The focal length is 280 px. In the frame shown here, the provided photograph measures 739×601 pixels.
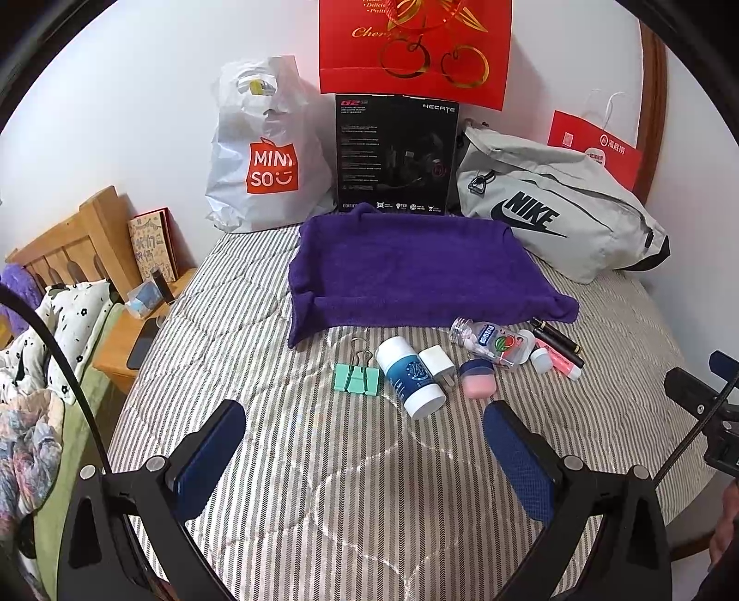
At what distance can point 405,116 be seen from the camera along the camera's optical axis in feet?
1.264

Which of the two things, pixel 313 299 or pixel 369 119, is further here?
pixel 369 119

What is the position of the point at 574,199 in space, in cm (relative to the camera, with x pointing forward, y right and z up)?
(33.9, 34.1, 19.9)

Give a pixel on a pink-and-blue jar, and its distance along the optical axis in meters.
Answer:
(478,378), 0.257 meters

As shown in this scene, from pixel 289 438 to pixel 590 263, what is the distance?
0.500 meters

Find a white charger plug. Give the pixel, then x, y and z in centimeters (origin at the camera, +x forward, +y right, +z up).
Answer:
(438, 363), at (26.1, 6.9, -4.0)

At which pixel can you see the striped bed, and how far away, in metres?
(324, 499), 0.197 metres

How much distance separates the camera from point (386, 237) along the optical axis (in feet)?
1.485

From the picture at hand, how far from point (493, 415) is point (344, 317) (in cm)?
23.2

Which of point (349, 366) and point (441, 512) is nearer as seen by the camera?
point (441, 512)

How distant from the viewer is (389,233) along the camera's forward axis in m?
0.454

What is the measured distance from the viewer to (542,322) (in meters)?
0.305

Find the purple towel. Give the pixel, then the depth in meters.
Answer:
[411, 273], 0.387 meters

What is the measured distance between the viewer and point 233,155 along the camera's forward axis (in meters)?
0.378

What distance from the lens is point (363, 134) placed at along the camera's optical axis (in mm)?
412

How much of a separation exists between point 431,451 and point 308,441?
10.8cm

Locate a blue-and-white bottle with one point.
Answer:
(409, 377)

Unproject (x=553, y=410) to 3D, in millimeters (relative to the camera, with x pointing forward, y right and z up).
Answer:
(241, 197, -94)

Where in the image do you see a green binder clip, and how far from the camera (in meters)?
(358, 377), 0.266 meters

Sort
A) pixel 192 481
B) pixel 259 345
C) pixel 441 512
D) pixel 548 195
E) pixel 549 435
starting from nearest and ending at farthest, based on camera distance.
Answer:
pixel 192 481, pixel 441 512, pixel 549 435, pixel 259 345, pixel 548 195

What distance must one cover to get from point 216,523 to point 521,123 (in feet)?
2.618

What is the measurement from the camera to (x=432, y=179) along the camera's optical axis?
0.469 m

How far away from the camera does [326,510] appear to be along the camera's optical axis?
19.0 centimetres
